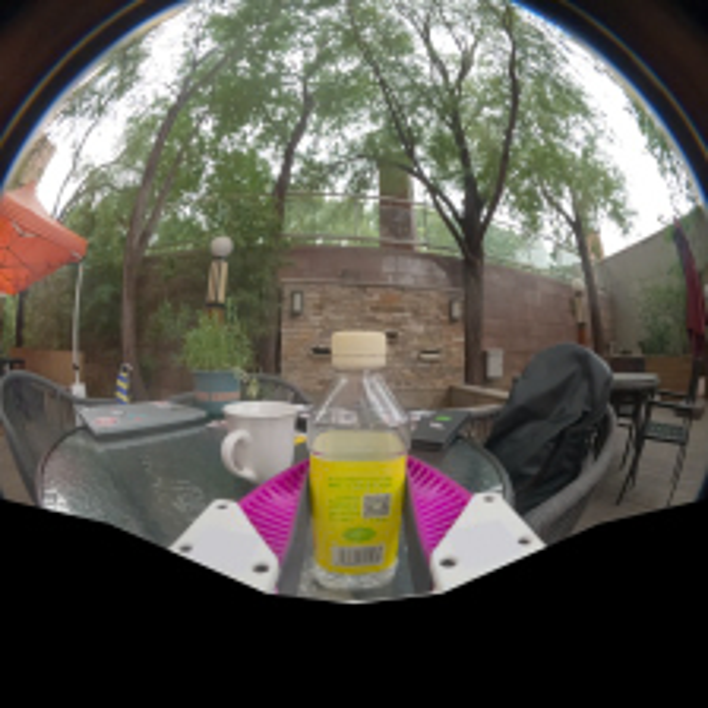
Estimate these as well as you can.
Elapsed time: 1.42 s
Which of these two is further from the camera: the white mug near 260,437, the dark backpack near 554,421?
The dark backpack
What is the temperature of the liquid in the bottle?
The photo cannot show that.
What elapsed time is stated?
1.42 s
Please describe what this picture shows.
The picture shows an outdoor patio with trees and a stone wall, where a clear bottle with a yellow label stands between the gripper's magenta fingers at a glass table that also holds a white mug.
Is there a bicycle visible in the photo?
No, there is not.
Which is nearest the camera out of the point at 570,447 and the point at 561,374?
The point at 570,447
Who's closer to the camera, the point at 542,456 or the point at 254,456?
The point at 254,456
